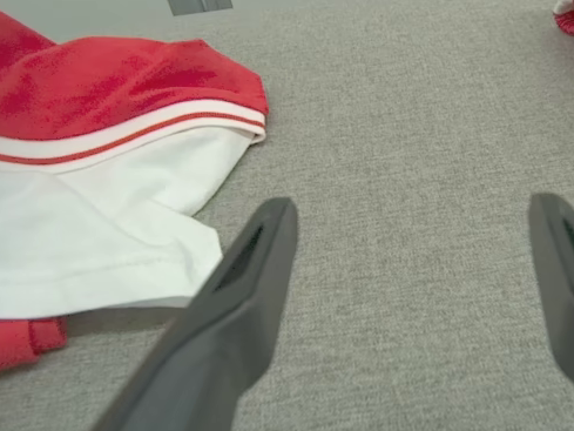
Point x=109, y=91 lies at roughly 0.27 meters from the camera.
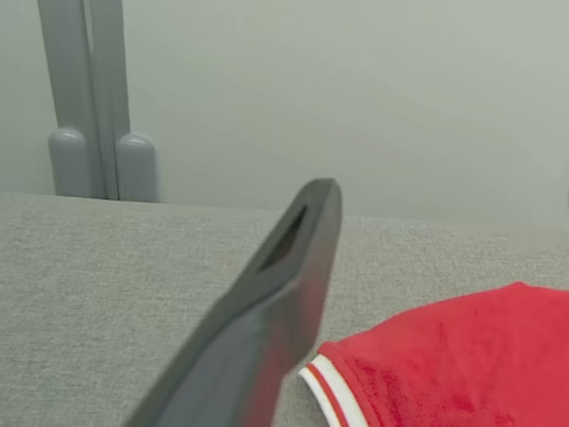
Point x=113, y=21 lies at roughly 0.62 meters from the camera.
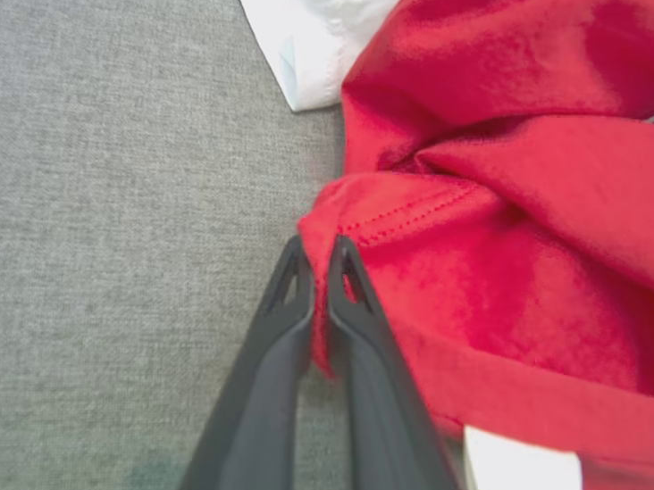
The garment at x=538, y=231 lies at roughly 0.12 meters from the camera.
